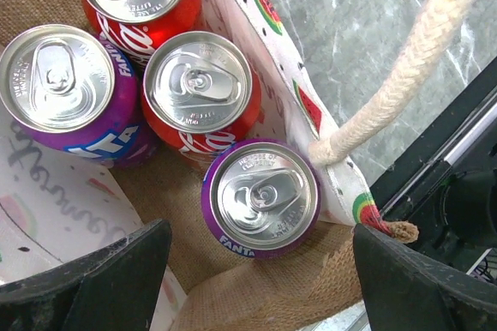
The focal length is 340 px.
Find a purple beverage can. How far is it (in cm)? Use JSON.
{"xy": [68, 86], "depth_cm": 16.2}
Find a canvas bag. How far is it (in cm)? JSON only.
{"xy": [274, 306], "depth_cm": 15.3}
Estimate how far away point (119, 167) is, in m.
0.268
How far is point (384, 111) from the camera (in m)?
0.105
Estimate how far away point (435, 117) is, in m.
0.307
